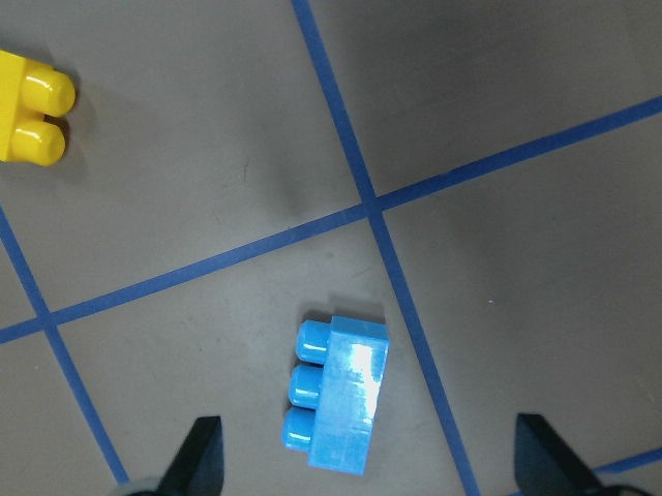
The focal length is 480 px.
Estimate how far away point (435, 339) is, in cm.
33.3
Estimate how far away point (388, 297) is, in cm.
32.8
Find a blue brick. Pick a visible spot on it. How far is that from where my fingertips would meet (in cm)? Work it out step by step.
Where the fingertips would meet: at (370, 421), depth ≈ 16.0 cm
Blue brick: at (334, 395), depth ≈ 30.8 cm
Ahead = object depth - fingertip depth = 30.8 - 16.0 = 14.8 cm
Right of the fingertips ≈ -1.2 cm
Down from the fingertips ≈ 3.6 cm
Straight-line distance = √(ahead² + right² + down²) = √(14.8² + (-1.2)² + 3.6²) = 15.3 cm
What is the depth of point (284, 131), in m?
0.31
